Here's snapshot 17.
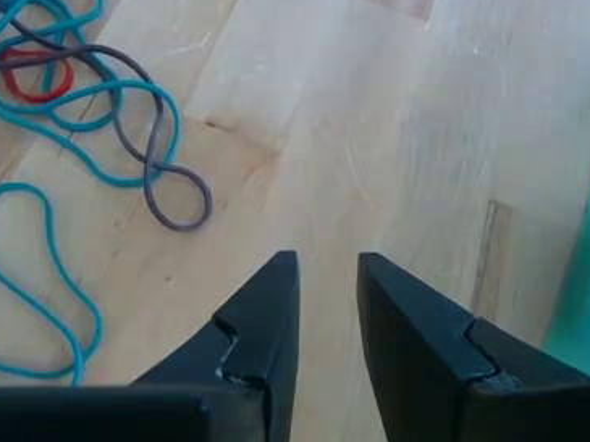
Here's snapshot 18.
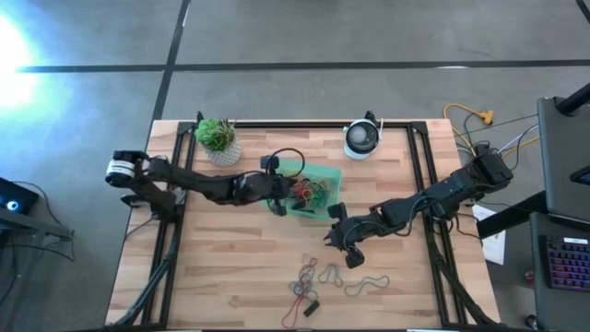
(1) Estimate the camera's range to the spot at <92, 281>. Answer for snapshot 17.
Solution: ~7.1 in
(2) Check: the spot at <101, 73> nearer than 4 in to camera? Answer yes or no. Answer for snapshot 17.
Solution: No
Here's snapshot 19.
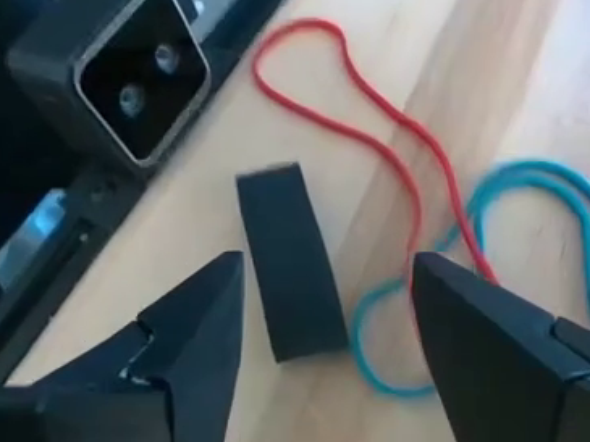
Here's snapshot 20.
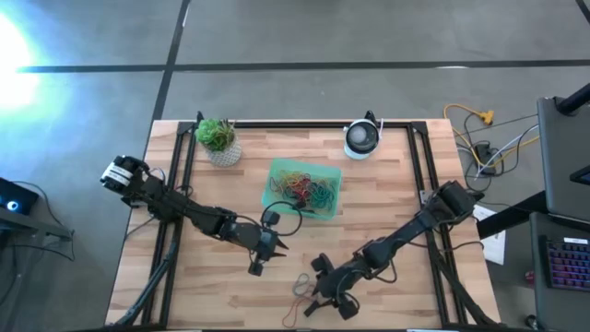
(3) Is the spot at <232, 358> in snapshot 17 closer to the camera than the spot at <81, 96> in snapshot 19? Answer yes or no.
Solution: Yes
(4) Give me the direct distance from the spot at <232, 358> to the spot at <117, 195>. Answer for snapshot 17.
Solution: ~5.6 in
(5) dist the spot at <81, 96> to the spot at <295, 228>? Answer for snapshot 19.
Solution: ~2.6 in
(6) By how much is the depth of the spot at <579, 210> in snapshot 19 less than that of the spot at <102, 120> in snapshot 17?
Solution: 2.1 in
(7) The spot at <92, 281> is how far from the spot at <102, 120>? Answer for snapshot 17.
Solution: ~2.5 in
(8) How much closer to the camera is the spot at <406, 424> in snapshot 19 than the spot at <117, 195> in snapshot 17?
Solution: 2.5 in
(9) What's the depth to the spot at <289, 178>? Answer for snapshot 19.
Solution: ~5.7 in
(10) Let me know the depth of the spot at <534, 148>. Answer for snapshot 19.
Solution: ~6.3 in
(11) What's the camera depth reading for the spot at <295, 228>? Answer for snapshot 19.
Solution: ~5.4 in
